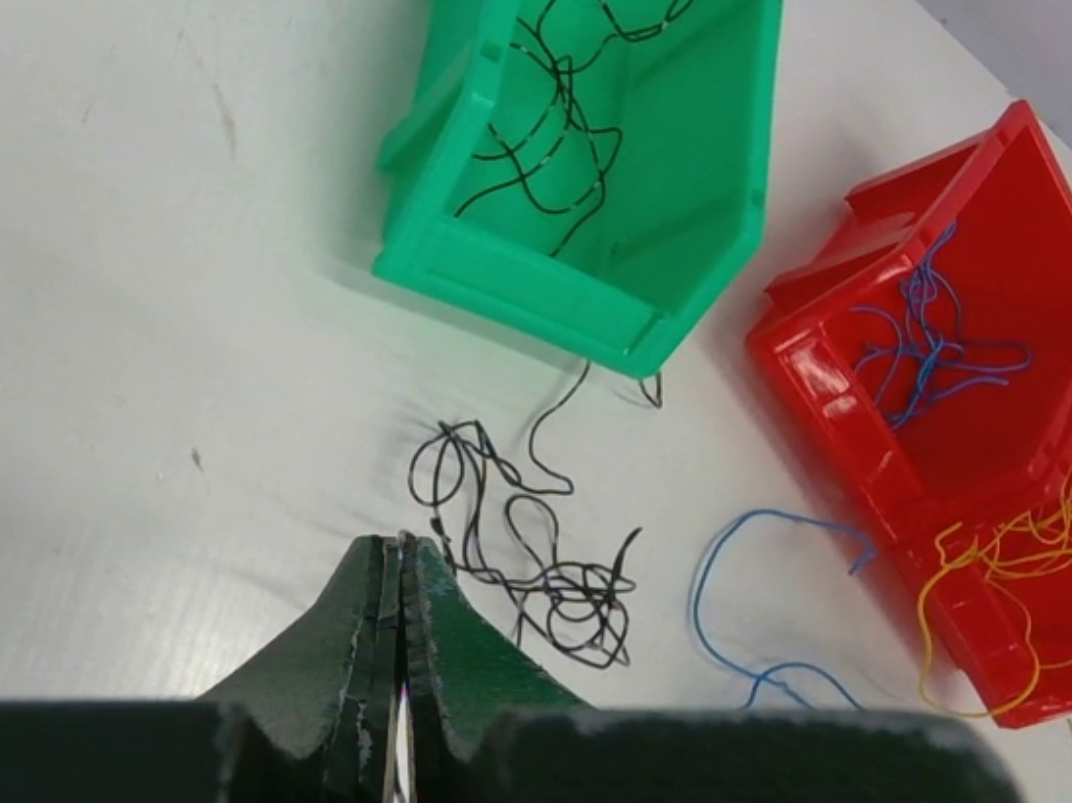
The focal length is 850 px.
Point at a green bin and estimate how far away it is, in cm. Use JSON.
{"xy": [575, 151], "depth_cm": 36.5}
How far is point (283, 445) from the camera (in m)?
0.29
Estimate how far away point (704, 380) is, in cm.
38.8
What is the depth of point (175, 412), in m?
0.28
